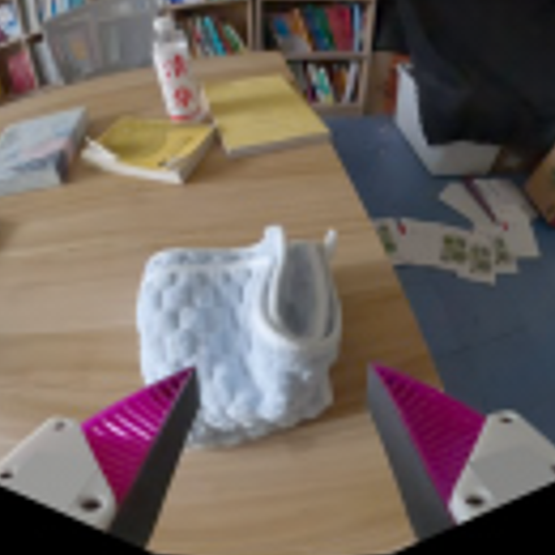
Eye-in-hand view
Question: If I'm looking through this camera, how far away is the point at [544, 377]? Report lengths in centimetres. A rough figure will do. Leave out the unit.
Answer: 103

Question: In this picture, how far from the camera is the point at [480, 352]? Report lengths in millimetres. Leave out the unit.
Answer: 1116

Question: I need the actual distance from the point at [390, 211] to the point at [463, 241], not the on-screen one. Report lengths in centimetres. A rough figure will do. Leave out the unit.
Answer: 34

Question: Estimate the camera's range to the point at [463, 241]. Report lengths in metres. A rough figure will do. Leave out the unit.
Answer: 1.40

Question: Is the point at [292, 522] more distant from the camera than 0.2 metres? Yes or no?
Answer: Yes.

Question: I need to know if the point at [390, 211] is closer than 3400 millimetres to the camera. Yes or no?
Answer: Yes.

